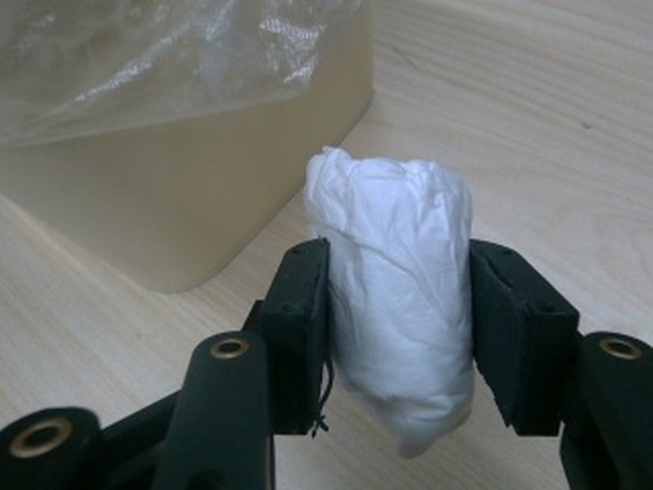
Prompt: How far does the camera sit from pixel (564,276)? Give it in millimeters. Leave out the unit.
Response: 151

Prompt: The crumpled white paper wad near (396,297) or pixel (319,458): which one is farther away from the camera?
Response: pixel (319,458)

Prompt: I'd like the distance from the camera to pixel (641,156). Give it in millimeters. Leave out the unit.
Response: 169

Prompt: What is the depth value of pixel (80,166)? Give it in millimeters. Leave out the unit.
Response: 107

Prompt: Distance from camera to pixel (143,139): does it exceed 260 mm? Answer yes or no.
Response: No.

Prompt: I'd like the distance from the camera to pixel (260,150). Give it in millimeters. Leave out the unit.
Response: 152

